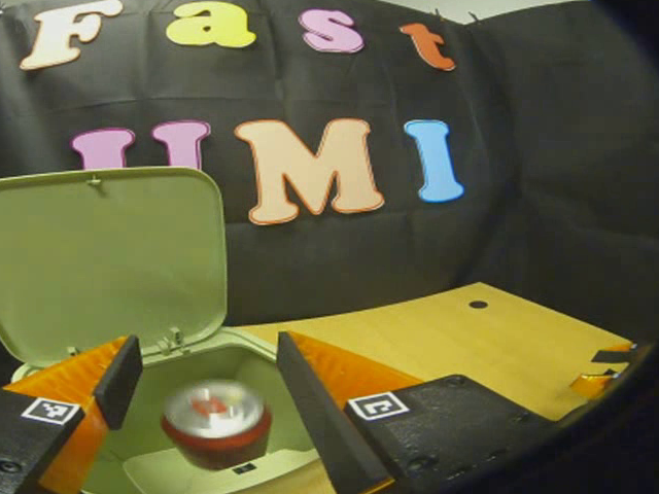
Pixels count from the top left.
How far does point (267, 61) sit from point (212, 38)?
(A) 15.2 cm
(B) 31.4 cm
(A) 15.2 cm
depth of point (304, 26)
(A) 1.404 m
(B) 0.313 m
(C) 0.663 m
(C) 0.663 m
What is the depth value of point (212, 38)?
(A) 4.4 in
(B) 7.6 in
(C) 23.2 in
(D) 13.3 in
(C) 23.2 in
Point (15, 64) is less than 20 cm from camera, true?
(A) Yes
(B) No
(B) No
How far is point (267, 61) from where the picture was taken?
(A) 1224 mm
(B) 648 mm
(B) 648 mm
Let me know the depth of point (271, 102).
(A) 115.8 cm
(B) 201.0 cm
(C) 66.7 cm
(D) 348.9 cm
(C) 66.7 cm
